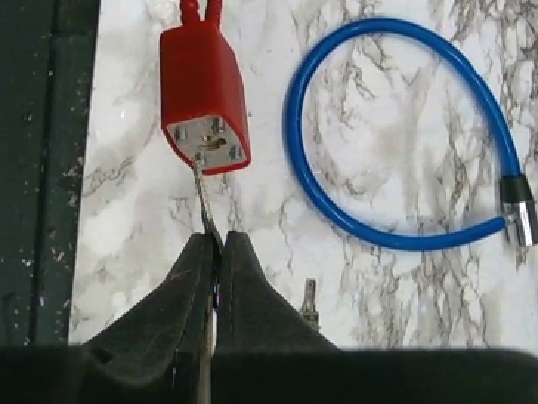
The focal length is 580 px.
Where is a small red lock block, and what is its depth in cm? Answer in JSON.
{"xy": [204, 120], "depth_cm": 14.5}
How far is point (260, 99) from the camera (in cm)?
43.5
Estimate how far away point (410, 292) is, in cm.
47.6
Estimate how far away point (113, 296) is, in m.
0.401
